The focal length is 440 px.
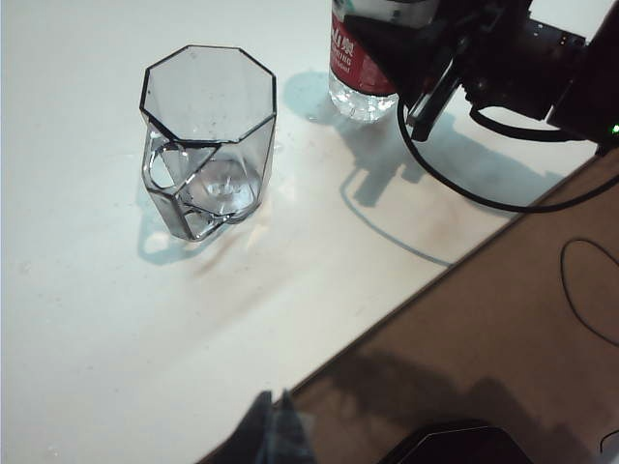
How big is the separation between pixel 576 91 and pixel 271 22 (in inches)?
11.80

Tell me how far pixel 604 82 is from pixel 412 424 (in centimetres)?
78.3

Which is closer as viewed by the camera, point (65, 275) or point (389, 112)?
point (65, 275)

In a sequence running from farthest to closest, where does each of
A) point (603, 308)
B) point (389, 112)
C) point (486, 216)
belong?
point (603, 308)
point (389, 112)
point (486, 216)

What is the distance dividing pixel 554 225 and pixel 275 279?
106.0 centimetres

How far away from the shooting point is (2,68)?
0.379 m

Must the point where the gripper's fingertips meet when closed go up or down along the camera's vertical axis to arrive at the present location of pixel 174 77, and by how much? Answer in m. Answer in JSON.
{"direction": "up", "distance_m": 0.135}

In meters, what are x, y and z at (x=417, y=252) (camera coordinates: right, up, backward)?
(0.077, -0.015, -0.341)

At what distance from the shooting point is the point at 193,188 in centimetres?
26.6

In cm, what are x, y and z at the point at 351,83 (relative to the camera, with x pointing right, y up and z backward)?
(2.6, 11.6, -33.9)

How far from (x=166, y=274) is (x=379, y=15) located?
0.738ft

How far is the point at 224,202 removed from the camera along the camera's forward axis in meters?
0.304

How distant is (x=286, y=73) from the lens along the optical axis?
1.361 feet

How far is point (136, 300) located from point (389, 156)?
9.15 inches

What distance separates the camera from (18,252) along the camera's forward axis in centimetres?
30.4

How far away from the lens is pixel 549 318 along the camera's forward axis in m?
1.026

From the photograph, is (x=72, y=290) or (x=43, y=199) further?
(x=43, y=199)

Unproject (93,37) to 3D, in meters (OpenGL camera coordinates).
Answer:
(-0.208, 0.182, -0.408)

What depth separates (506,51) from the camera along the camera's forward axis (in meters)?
0.272

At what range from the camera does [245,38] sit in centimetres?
43.2

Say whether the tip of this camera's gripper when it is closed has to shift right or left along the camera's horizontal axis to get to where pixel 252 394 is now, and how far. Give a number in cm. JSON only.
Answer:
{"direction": "left", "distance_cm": 3.2}

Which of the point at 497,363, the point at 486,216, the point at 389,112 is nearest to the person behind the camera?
the point at 486,216

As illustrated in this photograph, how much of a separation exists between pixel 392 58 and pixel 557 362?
934 millimetres

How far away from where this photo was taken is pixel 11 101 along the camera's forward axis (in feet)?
1.193

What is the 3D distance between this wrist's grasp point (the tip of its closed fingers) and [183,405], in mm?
203

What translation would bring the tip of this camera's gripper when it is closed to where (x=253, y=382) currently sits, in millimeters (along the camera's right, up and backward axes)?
(-32, -58, -187)

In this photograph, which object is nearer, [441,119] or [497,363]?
[441,119]
